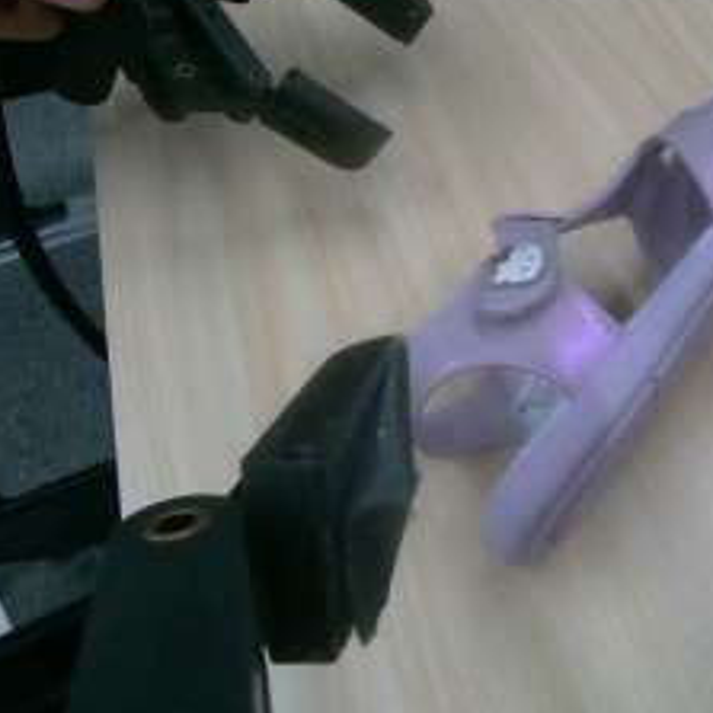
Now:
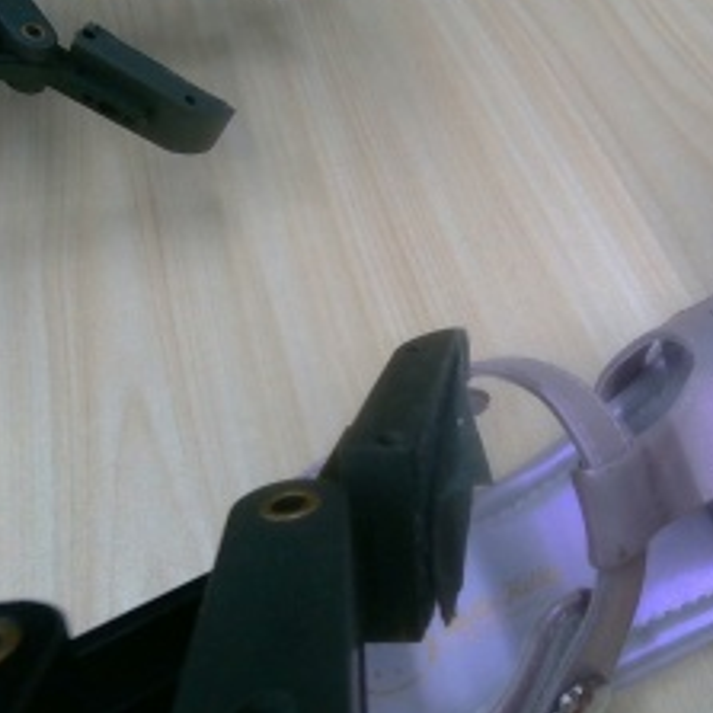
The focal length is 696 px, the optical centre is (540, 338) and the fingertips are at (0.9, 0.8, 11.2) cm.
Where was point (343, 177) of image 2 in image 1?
[468, 191]
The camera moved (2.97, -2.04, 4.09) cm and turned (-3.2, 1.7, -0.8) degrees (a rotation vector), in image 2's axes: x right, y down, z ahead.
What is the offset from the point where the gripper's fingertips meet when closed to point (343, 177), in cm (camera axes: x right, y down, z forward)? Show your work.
Same point in image 1: (468, 191)
Lens distortion: small
With the camera's turn undone = (468, 191) rotated by (3.2, -1.7, 0.8) degrees = (448, 148)
Parallax in x = 448 − 343 = 105 px
Pixels from centre = 448 − 540 = -92 px
Depth = (focal length × move right − pixels from centre × move ahead) / parallax = (696 × 2.97 − (-92) × 4.09) / 105 = (2067.12 − (-376.28)) / 105 = 2443.4 / 105 = 23.3 cm
Right of the camera = (x − centre x) × depth / focal length = (343 − 540) × 23.3 / 696 = -6.6 cm
Down from the camera = (y − centre y) × depth / focal length = (177 − 338) × 23.3 / 696 = -5.4 cm
From the fingertips = (right, down, depth) − fingertips = (-6.6, -5.4, 23.3) − (0.9, 0.8, 11.2) = (-7.5, -6.2, 12.1) cm
Would the fingertips close on that exact spot? no
